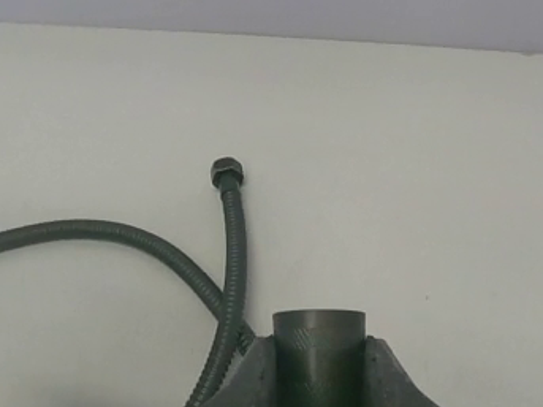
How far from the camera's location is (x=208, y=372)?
0.349 m

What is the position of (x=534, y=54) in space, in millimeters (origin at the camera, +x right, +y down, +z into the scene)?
(217, -123, 509)

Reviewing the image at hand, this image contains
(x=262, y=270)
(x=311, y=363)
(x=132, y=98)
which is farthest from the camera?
(x=132, y=98)

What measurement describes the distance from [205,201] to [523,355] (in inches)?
10.01

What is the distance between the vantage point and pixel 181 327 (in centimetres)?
39.3

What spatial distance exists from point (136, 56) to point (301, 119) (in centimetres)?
21.8

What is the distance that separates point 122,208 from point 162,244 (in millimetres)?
70

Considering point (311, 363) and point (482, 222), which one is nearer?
point (311, 363)

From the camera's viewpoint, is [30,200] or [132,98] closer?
[30,200]

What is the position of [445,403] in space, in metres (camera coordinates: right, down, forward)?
(0.093, 0.106, 0.314)

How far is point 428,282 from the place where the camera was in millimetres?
372

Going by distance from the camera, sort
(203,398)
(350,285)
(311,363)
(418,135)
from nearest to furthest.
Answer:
(311,363), (203,398), (350,285), (418,135)

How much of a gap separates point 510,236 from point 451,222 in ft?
0.128

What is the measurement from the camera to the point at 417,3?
21.16 inches

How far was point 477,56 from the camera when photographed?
523 millimetres

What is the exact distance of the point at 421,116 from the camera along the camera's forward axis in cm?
48.4

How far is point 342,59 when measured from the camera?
1.851ft

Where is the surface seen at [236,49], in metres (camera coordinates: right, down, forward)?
(-0.032, -0.144, 0.615)

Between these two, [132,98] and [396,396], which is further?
[132,98]

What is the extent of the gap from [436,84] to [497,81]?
0.160 ft

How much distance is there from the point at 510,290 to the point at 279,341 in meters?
0.259

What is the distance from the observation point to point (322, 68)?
560 millimetres

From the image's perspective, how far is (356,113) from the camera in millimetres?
505
